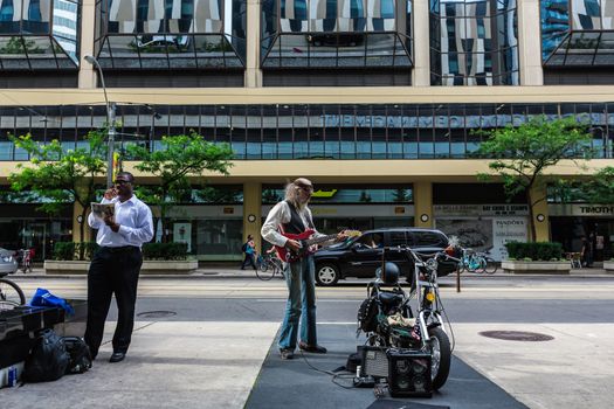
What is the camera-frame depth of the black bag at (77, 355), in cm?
448.4
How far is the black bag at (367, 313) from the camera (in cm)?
474.6
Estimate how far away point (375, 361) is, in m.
4.039
